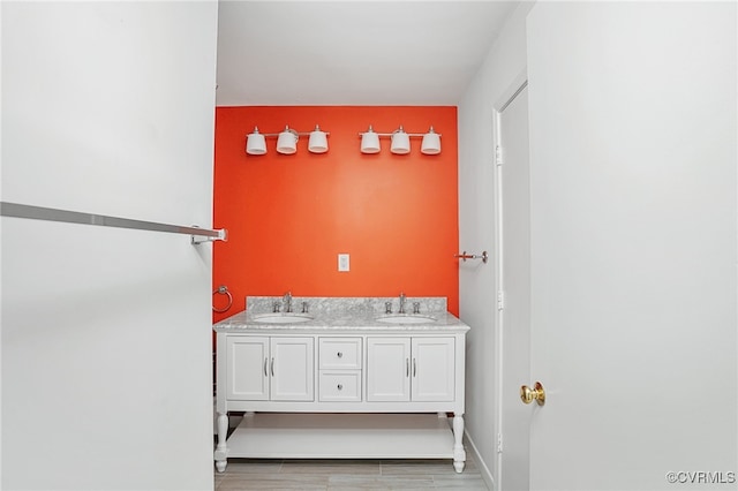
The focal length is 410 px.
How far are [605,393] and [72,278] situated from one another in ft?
3.15

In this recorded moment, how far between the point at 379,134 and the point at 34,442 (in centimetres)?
273

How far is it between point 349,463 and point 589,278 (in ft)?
6.85

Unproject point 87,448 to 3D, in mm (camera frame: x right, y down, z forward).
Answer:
(-498, 359, 721)

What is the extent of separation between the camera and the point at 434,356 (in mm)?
2361

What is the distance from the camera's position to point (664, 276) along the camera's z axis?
0.63m

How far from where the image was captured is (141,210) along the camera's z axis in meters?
0.90

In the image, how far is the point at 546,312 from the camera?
3.22 ft

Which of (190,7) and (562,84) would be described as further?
(190,7)

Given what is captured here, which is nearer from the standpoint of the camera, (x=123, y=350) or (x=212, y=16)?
(x=123, y=350)

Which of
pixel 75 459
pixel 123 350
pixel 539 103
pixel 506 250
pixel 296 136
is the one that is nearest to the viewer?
pixel 75 459

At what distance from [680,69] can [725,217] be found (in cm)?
23

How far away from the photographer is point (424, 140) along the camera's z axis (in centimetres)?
293

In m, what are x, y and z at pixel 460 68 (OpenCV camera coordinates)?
(0.55, -1.07, 2.46)

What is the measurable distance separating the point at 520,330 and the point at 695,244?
1.33 metres

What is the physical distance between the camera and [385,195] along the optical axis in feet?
9.95

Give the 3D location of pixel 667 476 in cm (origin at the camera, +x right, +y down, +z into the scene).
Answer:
(45, 35, 62)

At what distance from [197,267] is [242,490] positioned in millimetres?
1549

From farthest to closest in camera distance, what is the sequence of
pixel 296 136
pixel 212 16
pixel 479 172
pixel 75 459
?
pixel 296 136 → pixel 479 172 → pixel 212 16 → pixel 75 459

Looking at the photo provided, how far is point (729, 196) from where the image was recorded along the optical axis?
53 cm

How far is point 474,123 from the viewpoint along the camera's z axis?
258cm

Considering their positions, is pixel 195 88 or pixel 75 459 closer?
pixel 75 459

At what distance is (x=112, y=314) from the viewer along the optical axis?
789mm
